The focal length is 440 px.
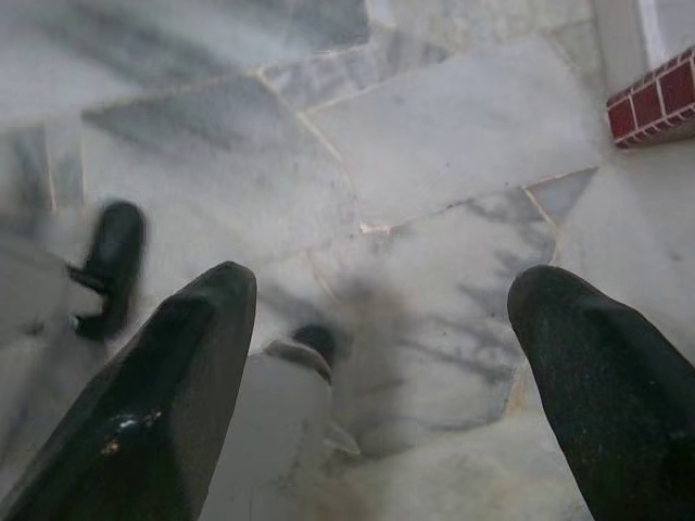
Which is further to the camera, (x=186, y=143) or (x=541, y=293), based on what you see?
(x=186, y=143)

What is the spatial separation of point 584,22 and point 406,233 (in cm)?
40.6

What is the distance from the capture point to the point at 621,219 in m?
0.637

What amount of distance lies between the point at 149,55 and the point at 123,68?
0.041 m

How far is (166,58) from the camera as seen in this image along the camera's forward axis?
0.624 metres

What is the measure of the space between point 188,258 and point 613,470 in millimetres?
616

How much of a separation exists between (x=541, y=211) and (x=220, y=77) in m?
0.496

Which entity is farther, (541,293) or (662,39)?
(662,39)

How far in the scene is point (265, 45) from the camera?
62.8 cm

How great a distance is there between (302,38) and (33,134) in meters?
0.401

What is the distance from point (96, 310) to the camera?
1.871 ft

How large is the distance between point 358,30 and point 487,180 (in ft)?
0.927

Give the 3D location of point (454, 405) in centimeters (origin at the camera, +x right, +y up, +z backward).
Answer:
(15.6, -21.9, -63.3)

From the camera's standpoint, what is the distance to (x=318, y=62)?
629mm

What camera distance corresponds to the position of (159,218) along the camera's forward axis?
0.623 meters

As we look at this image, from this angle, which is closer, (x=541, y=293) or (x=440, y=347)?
(x=541, y=293)

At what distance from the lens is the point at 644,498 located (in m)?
0.061

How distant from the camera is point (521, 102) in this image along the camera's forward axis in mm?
639

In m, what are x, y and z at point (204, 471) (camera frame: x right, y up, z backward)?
(-0.023, -0.036, -0.073)

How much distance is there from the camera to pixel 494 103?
0.638 metres

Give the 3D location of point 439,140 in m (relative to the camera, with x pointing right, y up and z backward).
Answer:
(0.135, 0.162, -0.635)
